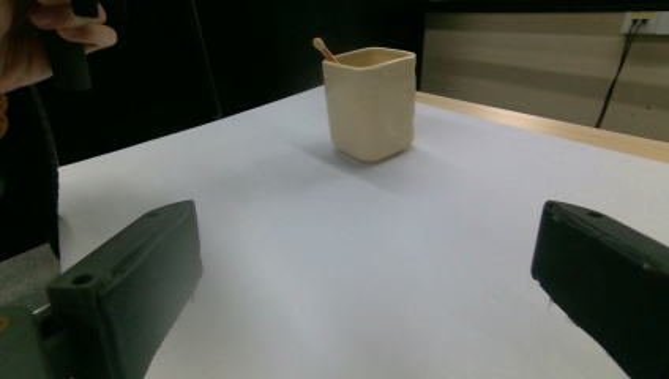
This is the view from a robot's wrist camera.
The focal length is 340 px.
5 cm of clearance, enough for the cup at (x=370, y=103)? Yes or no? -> No
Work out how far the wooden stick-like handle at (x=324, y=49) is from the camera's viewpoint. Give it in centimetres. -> The wooden stick-like handle at (x=324, y=49) is at a depth of 37.7 cm.
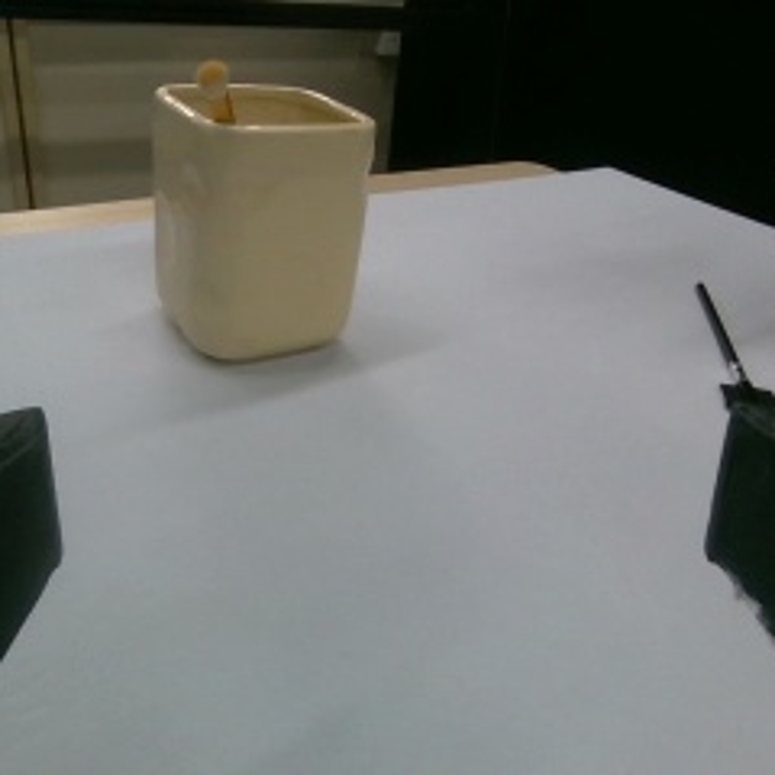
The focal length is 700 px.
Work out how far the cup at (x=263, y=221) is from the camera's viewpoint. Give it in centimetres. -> The cup at (x=263, y=221) is at a depth of 29.1 cm.
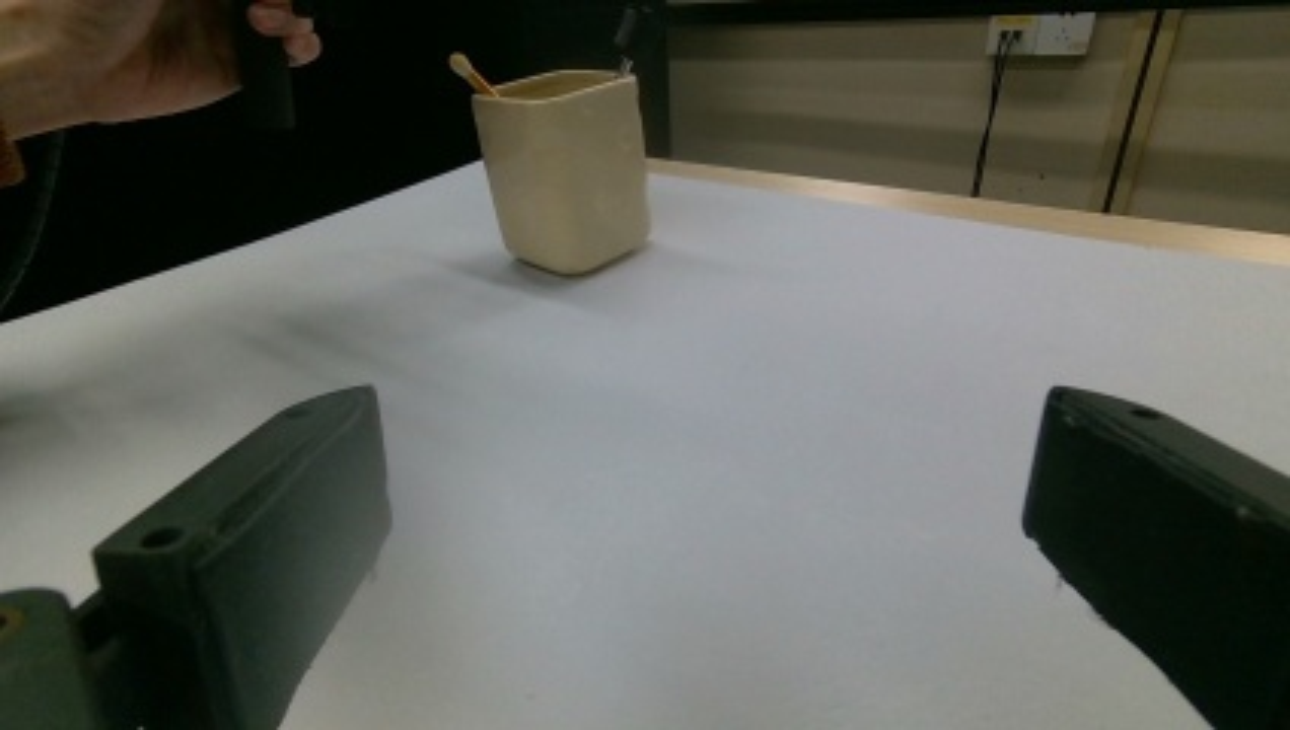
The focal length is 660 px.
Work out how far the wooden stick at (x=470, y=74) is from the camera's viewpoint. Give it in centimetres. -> The wooden stick at (x=470, y=74) is at a depth of 39.8 cm.
